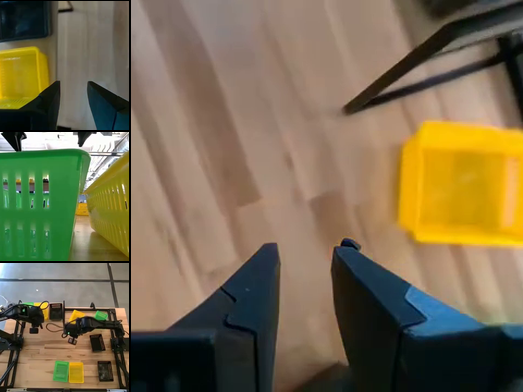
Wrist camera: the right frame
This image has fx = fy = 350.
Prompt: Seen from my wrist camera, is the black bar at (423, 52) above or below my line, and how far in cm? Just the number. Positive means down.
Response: -6.3

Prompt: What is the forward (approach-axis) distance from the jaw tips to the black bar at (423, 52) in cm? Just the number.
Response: 15.0

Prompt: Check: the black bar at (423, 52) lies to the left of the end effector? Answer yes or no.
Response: no

